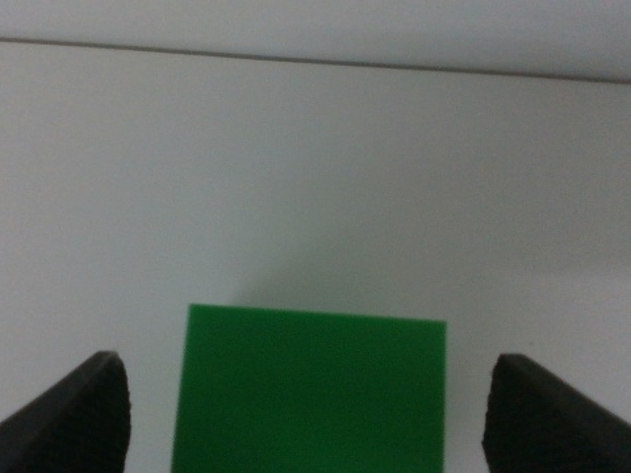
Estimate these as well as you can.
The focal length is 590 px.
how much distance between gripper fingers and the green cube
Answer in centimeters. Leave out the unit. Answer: 0.3
